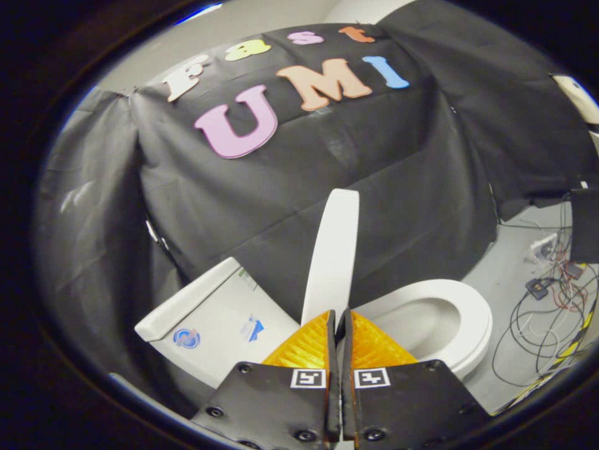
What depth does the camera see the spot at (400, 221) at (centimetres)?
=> Estimated at 75.4 centimetres.
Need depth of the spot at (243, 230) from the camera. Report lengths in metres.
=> The depth is 0.723 metres.
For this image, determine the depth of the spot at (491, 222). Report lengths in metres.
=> 0.749 metres from the camera.
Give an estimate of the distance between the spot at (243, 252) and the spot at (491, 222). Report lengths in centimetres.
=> About 123.6 centimetres apart.
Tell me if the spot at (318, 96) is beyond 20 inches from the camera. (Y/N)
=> Y
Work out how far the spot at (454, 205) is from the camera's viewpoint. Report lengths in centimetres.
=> 76.2 centimetres.
